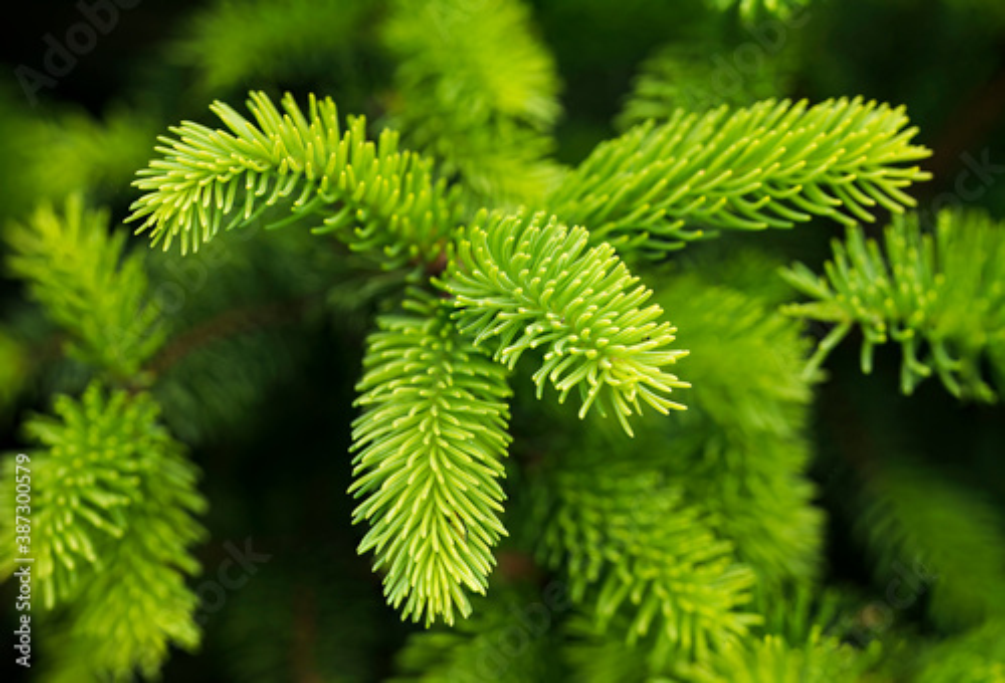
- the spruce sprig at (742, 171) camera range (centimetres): 23
